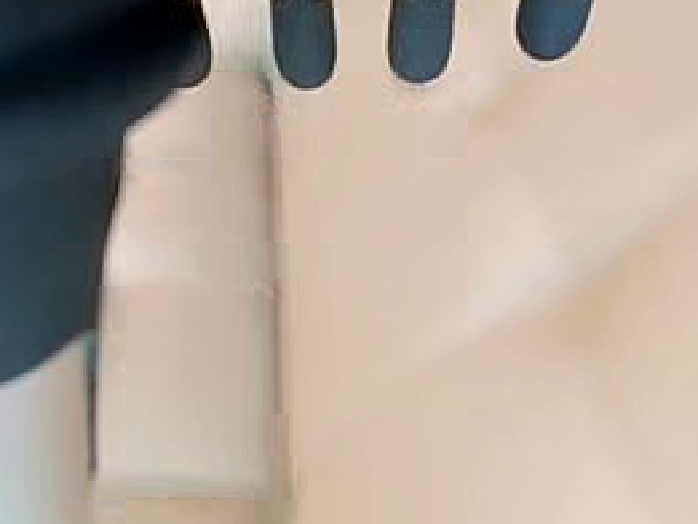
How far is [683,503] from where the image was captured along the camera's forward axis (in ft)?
1.18

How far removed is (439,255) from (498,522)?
16.6 cm

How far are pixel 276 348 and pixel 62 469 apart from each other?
0.56 metres

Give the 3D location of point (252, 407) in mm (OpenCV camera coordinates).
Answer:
(-73, 111, 636)

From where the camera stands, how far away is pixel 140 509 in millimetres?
574

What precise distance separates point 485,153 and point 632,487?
22.2 cm

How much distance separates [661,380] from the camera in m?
0.38

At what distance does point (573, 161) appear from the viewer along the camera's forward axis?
46.8 centimetres

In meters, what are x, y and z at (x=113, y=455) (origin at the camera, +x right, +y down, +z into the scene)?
(-0.167, 0.139, 0.591)

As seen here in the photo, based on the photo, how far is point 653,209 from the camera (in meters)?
0.42

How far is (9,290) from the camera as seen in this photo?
5.8 centimetres

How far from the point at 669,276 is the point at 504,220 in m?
0.11

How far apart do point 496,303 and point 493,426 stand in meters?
0.07

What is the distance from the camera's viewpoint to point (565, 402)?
0.42 metres

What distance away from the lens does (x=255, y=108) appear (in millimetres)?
793

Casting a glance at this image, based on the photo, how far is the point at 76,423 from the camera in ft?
0.24

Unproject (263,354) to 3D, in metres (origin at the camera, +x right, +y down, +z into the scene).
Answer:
(-0.066, 0.072, 0.646)
